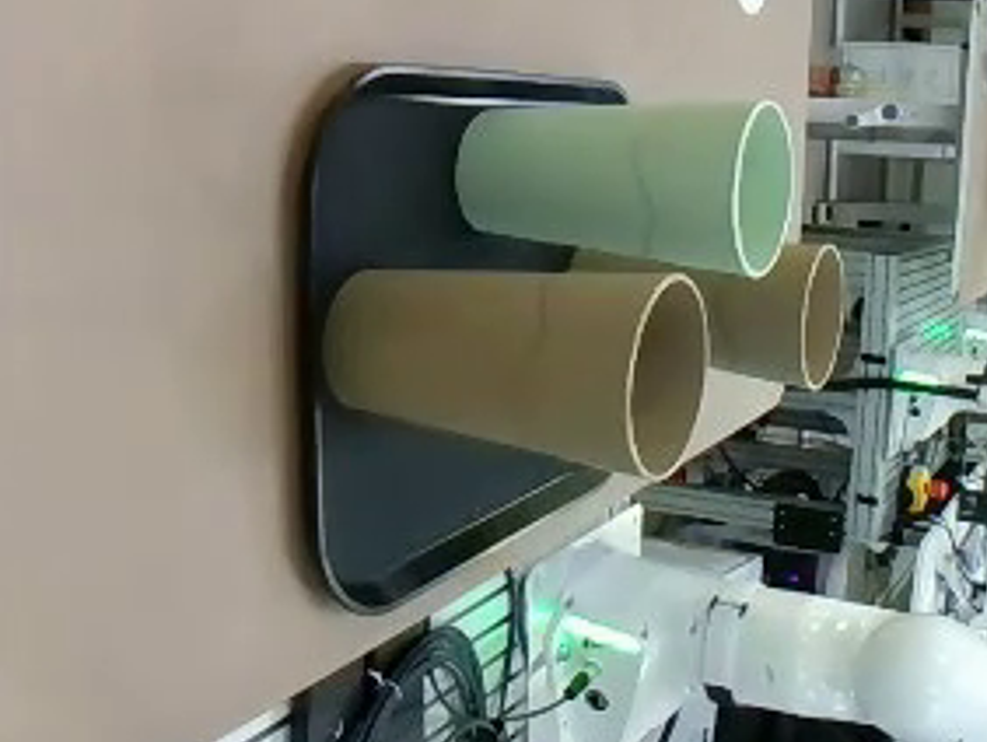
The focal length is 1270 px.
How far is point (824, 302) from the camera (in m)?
0.737
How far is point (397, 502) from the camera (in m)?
0.629
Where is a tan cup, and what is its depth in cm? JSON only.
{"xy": [582, 369], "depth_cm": 49.7}
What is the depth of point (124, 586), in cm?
45.9
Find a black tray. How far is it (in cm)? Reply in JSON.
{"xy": [400, 502], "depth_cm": 63.3}
